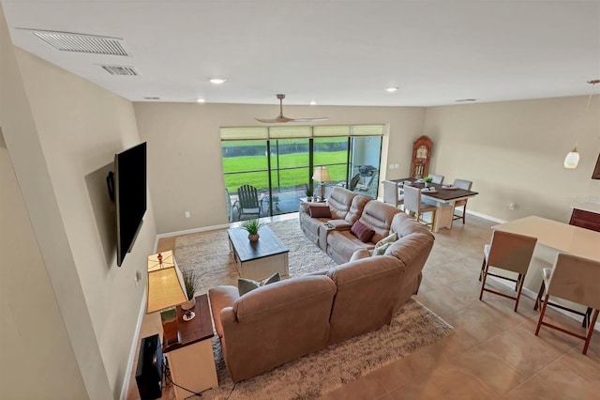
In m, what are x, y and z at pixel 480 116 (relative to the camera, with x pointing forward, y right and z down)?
(5.81, 4.11, -1.89)

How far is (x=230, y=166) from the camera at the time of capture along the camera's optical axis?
5.56 m

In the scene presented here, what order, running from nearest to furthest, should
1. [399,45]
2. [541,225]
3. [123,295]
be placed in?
[399,45]
[123,295]
[541,225]

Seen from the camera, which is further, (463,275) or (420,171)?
(420,171)

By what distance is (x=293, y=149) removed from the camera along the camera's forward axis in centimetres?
613

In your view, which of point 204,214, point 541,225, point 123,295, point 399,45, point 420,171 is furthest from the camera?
point 420,171

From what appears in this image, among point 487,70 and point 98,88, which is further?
point 98,88

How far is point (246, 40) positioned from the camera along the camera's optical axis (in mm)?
1323

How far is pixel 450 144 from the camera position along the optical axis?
6.55 meters

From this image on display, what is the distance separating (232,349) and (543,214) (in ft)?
20.2

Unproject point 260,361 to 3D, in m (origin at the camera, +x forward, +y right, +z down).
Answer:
(2.19, -0.34, 1.39)

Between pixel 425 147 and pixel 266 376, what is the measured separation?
675cm

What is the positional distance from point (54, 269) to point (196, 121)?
425 centimetres

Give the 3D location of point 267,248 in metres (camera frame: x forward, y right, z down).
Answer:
(3.72, -0.47, 0.70)

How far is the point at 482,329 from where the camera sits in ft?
9.17

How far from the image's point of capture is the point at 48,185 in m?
1.18

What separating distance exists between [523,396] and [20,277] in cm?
338

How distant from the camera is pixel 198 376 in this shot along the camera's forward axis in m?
2.10

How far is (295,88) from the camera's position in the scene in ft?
10.1

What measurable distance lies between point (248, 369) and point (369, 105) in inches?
230

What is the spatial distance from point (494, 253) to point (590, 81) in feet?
6.65

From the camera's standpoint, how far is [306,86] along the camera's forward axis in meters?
2.94

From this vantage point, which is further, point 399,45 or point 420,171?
point 420,171
